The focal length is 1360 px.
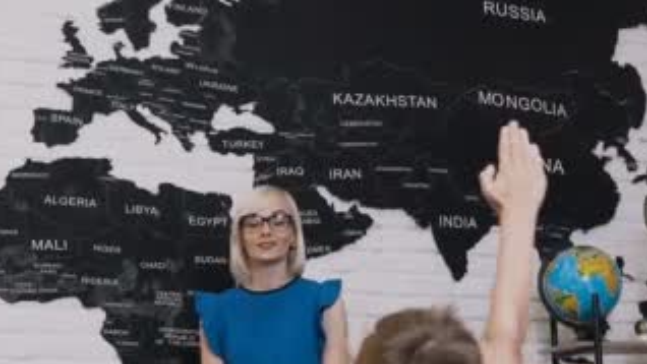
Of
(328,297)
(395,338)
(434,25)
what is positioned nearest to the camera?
(395,338)

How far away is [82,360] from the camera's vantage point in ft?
13.7

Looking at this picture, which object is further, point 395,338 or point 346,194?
point 346,194

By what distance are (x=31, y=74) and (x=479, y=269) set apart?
5.60 feet

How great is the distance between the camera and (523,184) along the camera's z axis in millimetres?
1637

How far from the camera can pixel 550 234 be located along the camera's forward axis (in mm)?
4970

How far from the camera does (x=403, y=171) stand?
15.6ft

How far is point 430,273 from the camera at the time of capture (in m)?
4.74

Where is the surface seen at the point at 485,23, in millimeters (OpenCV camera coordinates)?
(589, -580, 5032)

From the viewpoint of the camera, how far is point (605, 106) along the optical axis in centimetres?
515

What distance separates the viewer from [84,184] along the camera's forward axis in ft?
13.9

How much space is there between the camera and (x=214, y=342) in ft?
13.2

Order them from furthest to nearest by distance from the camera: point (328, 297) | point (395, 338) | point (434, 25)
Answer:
point (434, 25) → point (328, 297) → point (395, 338)

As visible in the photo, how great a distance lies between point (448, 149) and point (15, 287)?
5.35ft

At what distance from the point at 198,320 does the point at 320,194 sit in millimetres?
624

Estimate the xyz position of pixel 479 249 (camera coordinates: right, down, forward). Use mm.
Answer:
(548, 237, 4834)

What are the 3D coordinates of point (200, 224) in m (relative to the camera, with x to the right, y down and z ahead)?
(-0.40, 0.14, 4.38)

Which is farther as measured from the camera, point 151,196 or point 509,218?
point 151,196

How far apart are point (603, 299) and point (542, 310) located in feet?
1.44

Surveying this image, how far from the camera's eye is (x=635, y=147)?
5176mm

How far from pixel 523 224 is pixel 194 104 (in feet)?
9.51

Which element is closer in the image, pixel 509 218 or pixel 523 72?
pixel 509 218

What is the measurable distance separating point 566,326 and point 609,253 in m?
0.35
